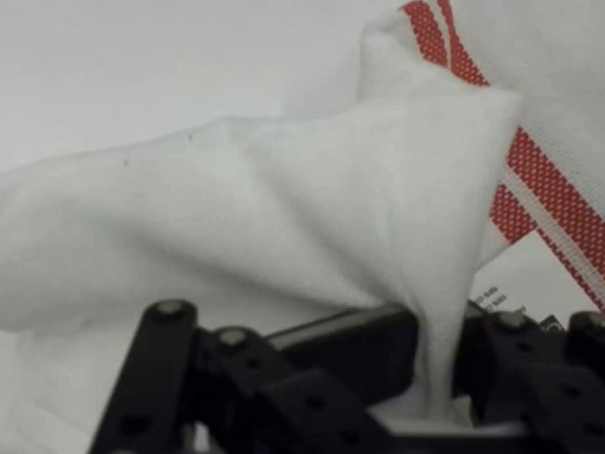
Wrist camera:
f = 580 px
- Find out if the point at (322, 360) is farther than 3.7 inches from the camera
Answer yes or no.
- Yes.
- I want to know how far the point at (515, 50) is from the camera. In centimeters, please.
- Approximately 20.0 centimeters.
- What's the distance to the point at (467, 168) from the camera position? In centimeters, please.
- Maybe 13.8 centimeters.
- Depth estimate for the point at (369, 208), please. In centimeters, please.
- The camera is 14.2 centimeters from the point at (369, 208).
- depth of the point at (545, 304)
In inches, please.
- Around 7.6 inches.
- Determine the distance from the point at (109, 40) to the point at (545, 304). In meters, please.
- Best guess: 0.202 meters.
